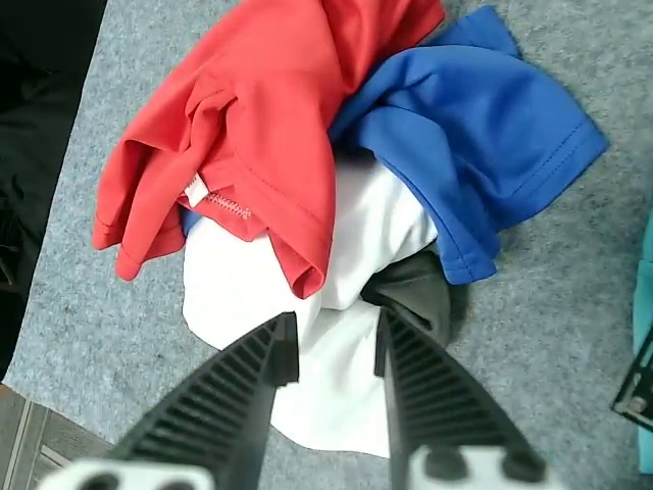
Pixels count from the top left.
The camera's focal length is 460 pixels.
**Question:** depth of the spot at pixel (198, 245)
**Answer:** 11.2 in

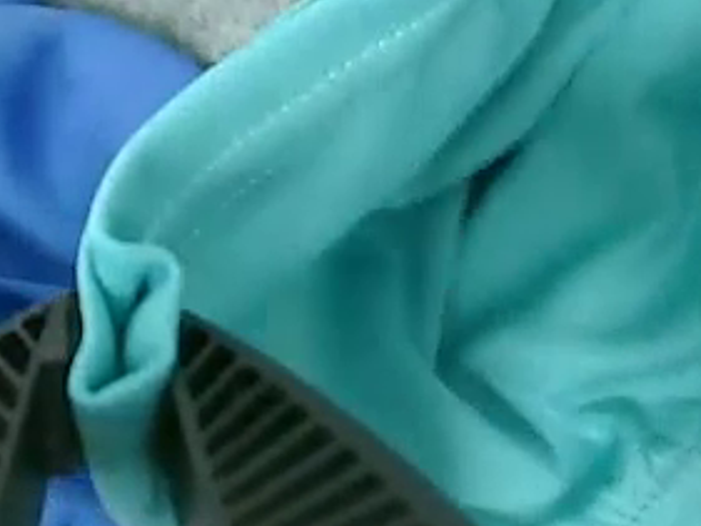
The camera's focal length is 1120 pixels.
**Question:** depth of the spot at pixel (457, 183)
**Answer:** 8.6 in

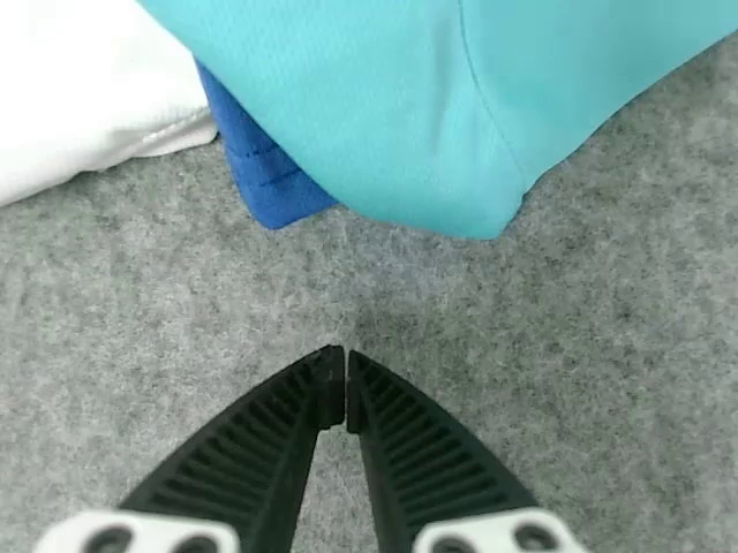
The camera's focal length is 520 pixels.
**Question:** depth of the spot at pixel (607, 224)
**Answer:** 5.5 in

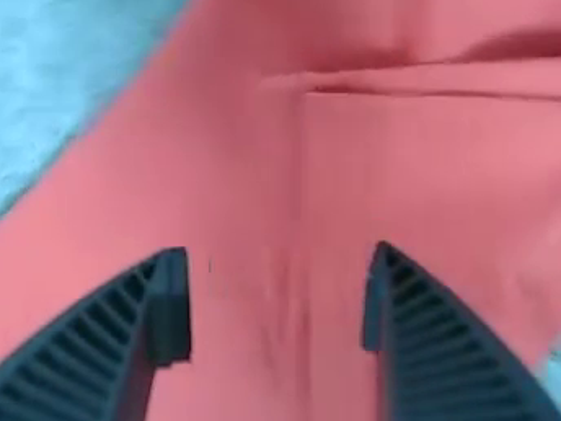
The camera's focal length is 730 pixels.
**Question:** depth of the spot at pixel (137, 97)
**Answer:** 8.1 in

